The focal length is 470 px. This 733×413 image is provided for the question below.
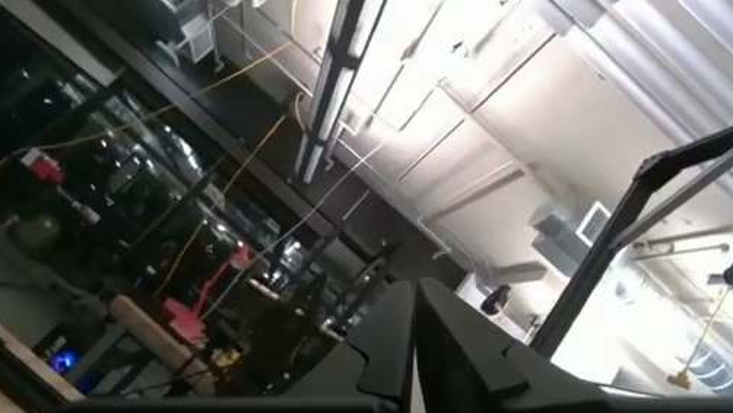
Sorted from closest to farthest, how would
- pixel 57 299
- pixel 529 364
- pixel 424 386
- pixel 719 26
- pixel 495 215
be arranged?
1. pixel 529 364
2. pixel 424 386
3. pixel 719 26
4. pixel 495 215
5. pixel 57 299

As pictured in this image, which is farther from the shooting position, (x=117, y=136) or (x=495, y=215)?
(x=117, y=136)

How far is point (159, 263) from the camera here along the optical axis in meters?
4.324

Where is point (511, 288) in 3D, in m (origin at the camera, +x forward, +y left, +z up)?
(4.214, -1.308, -0.737)

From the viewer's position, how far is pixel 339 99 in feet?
10.650

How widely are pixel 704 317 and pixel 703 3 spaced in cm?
199.2

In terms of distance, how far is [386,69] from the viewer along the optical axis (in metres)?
3.088

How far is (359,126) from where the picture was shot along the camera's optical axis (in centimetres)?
388.2

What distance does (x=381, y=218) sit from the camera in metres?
4.709

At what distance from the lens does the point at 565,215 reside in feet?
9.519

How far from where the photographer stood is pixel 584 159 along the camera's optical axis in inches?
103.50

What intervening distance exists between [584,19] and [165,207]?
3816mm

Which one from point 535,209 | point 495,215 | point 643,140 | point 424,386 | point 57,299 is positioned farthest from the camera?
point 57,299

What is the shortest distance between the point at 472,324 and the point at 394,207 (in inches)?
176.92

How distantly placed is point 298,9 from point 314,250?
2134mm

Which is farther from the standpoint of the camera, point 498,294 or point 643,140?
point 498,294

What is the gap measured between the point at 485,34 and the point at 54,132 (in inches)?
155.14

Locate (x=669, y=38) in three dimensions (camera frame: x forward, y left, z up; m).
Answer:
(1.608, -1.042, 0.577)

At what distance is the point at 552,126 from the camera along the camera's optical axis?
8.530 ft

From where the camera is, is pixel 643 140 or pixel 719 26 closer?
pixel 719 26

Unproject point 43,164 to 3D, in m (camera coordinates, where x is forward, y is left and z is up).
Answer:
(4.211, 2.862, 0.373)

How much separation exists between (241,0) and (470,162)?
210.8 cm

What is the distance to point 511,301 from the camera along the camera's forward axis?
4301 millimetres
